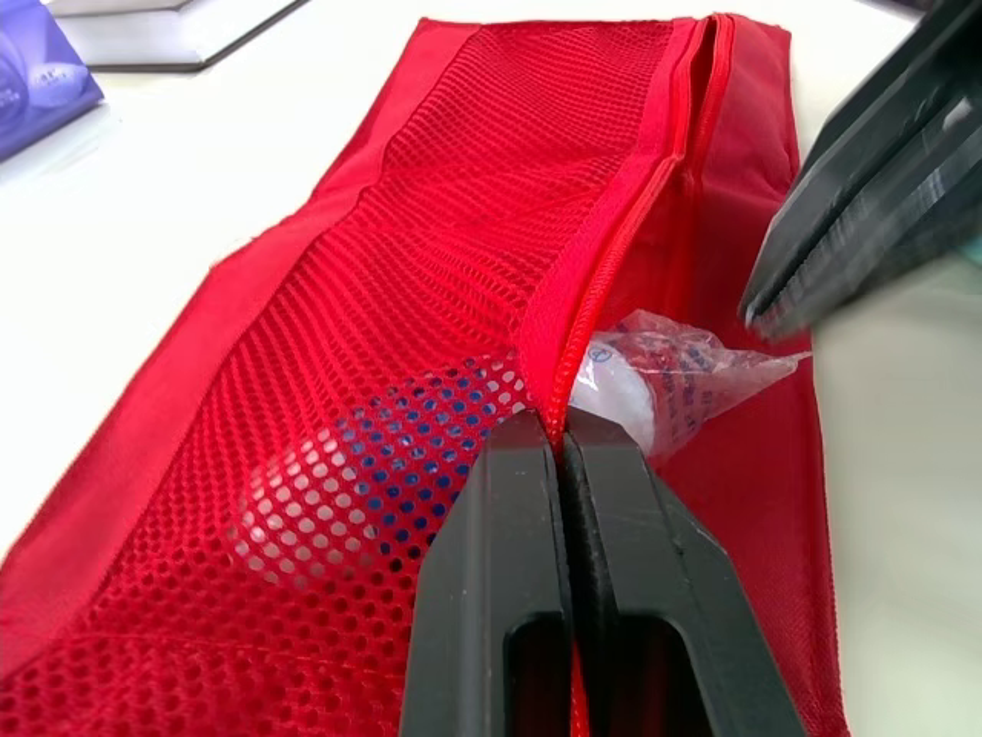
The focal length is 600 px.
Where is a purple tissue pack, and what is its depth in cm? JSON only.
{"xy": [49, 88], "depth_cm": 36.6}
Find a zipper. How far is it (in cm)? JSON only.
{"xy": [714, 37], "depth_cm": 20.5}
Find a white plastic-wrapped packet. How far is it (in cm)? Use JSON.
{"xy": [660, 376], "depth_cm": 12.3}
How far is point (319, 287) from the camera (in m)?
0.177
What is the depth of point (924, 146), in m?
0.101
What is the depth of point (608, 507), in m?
0.065
